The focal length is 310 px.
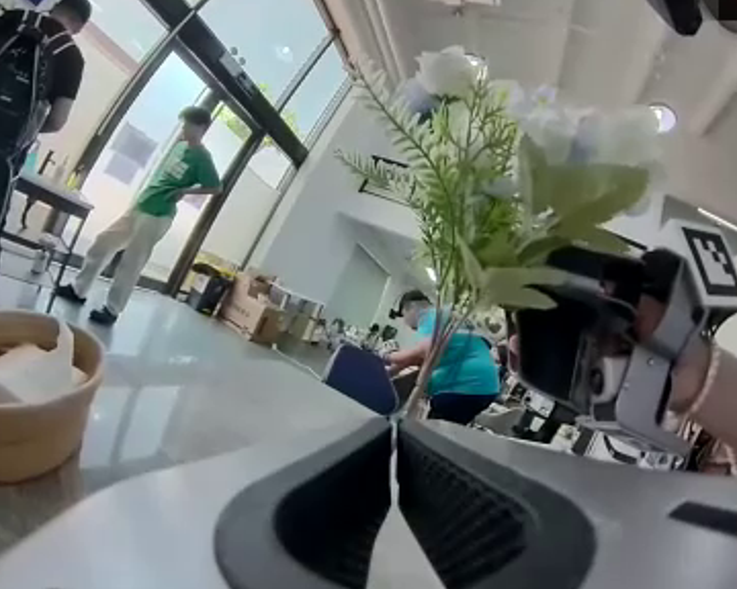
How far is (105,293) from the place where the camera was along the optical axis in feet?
8.08

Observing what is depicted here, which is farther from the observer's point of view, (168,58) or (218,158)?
(218,158)

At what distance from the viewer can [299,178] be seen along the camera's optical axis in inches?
188.10

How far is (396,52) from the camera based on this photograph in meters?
4.26

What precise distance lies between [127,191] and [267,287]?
87.86 inches

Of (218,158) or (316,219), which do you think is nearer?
(218,158)

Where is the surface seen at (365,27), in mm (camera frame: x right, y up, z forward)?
(-118, 4261, 3933)

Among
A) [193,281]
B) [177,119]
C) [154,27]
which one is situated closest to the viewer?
[154,27]

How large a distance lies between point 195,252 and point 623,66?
7581mm

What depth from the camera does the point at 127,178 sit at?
8.856 ft

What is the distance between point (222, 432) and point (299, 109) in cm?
511.0

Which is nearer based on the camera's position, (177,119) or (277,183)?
(177,119)

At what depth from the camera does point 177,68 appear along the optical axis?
2519 mm

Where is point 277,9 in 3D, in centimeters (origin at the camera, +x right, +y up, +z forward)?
(-127.5, 369.9, 303.9)

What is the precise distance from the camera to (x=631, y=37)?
2.99 meters

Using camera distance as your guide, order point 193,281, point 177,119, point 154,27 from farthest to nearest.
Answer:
point 193,281, point 177,119, point 154,27

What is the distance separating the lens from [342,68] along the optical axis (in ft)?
15.52

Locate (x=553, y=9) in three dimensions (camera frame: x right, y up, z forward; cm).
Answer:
(286.4, 446.2, 318.4)

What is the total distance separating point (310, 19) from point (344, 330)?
21.559 feet

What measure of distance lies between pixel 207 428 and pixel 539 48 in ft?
21.71

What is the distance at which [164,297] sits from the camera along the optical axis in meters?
3.69

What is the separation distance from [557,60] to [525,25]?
90.1 cm

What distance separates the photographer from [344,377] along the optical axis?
1.39 metres
